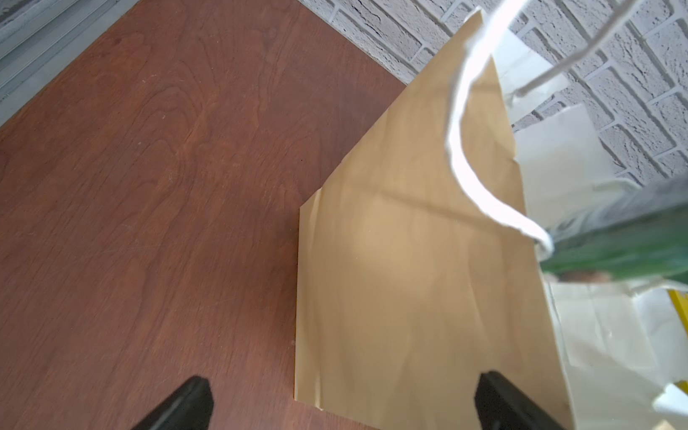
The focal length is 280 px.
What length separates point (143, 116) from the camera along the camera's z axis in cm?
30.4

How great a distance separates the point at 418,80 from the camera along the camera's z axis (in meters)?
0.187

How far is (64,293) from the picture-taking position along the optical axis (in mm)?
225

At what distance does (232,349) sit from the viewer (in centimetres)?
27.0

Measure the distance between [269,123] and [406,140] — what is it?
252 millimetres

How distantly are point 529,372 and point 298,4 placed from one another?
580mm

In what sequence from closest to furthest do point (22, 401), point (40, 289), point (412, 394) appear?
point (412, 394)
point (22, 401)
point (40, 289)

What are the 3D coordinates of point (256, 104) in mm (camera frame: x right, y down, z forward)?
(-118, -138, 382)

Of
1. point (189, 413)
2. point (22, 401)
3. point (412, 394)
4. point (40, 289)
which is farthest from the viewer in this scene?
point (40, 289)

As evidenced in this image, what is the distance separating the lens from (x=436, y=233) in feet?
0.526

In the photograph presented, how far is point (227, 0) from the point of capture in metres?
0.422

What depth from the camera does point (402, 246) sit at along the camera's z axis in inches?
7.15

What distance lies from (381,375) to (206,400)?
0.404 ft

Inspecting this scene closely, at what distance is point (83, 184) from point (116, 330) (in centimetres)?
12.6

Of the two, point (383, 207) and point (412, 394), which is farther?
point (383, 207)

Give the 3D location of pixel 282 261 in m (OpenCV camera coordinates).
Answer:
(-0.070, 0.051, 0.325)

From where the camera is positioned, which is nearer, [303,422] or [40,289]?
[40,289]

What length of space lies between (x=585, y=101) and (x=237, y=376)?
0.810 metres

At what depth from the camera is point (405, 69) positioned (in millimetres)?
640

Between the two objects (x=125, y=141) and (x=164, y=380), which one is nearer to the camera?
(x=164, y=380)

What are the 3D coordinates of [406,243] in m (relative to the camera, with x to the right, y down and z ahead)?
(0.040, 0.017, 0.179)

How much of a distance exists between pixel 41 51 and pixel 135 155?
133mm

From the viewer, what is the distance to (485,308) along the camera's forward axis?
12.8 cm
